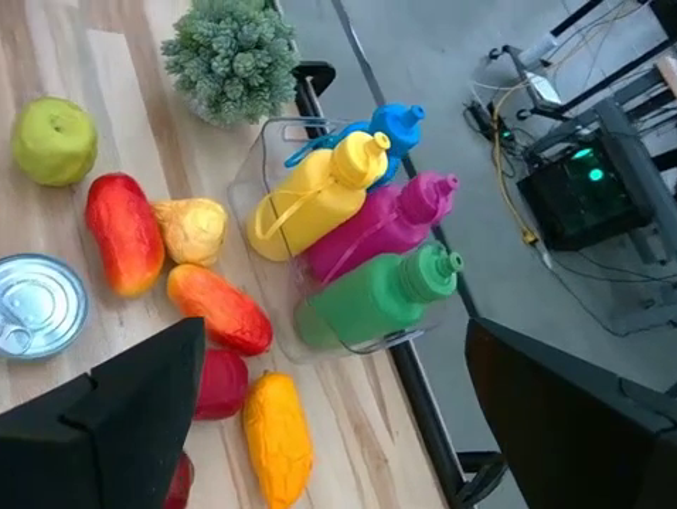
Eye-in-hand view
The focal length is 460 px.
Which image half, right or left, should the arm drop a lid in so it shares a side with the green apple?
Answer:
left
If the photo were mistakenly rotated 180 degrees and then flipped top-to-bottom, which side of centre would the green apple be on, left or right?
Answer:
right
